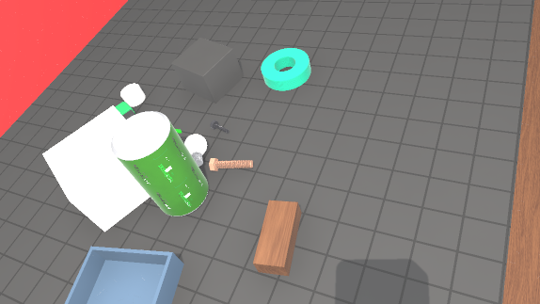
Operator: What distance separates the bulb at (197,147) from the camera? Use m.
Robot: Depth: 0.537m.
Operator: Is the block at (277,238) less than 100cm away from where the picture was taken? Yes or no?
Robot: Yes
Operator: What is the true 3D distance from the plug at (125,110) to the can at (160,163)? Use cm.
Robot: 24.2cm
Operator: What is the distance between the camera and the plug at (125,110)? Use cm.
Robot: The camera is 63.3cm from the plug at (125,110).
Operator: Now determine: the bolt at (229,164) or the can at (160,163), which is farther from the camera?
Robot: The bolt.
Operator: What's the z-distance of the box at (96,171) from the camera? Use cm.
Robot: I'd estimate 47.9cm.
